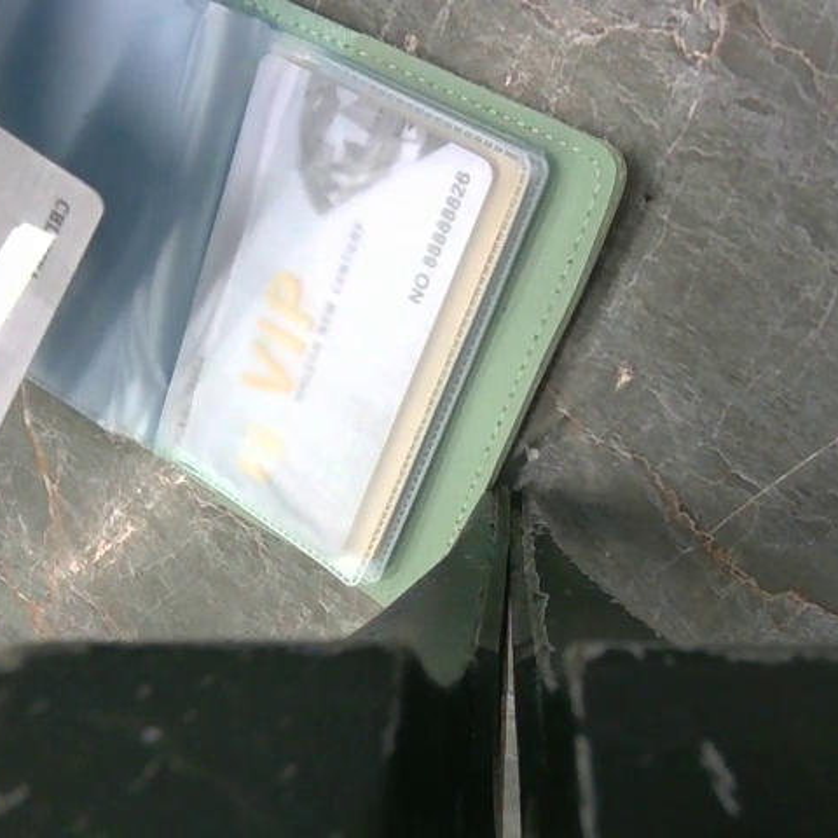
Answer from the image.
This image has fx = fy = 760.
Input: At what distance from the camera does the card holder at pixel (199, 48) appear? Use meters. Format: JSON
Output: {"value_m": 0.145}
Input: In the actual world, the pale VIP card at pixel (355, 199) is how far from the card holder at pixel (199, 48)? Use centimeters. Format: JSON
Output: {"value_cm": 4.5}
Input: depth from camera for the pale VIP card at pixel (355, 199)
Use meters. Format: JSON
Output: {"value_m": 0.139}
